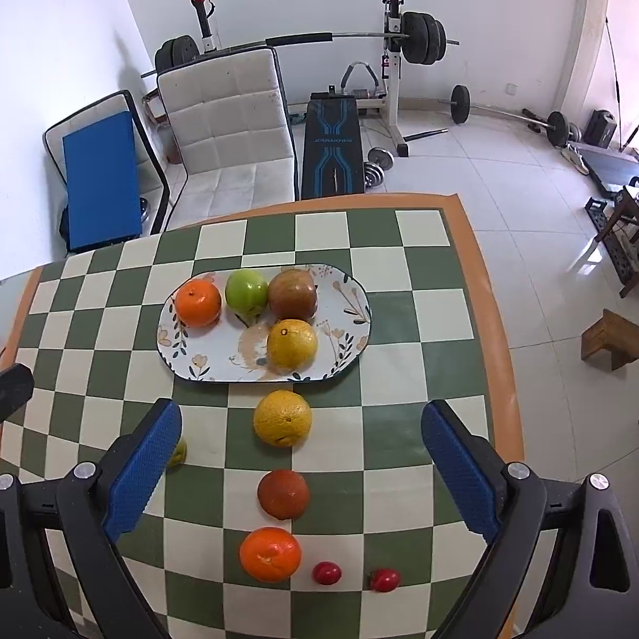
### distance from camera to the floral white plate seen at [227, 351] in cm?
About 40.1 centimetres.

### Before I pick it up, is the green apple seen at [245, 291] wider than 2.4 centimetres? True or false?
True.

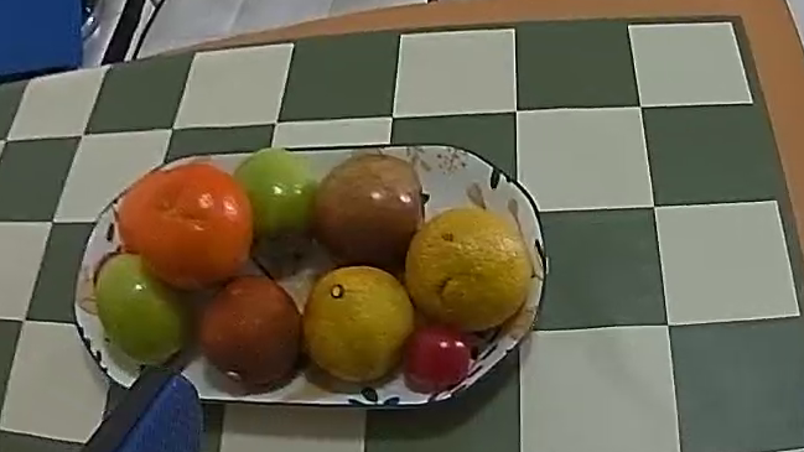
### distance from camera to the yellow citrus seen at [470, 268] in cm?
About 35.2 centimetres.

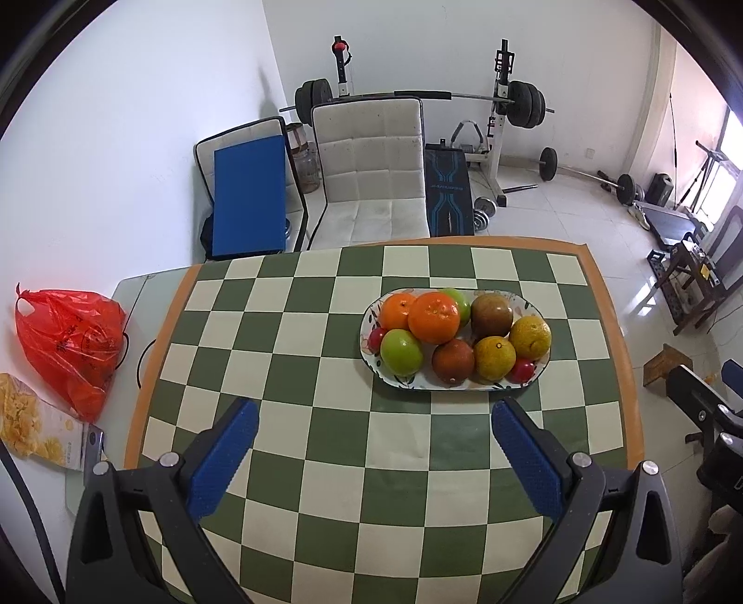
### distance from camera to the green apple seen at [400, 351] in cm?
About 34.0 centimetres.

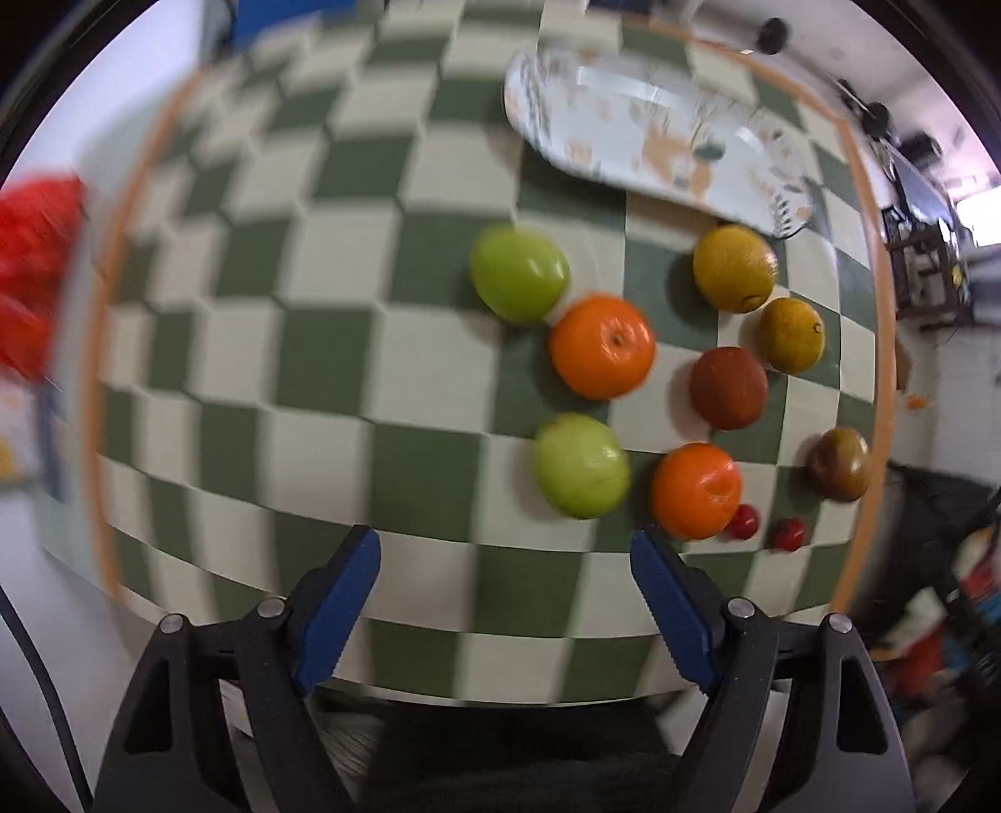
### distance from camera to the green fruit seen at [582, 467] in cm?
About 20.3 centimetres.

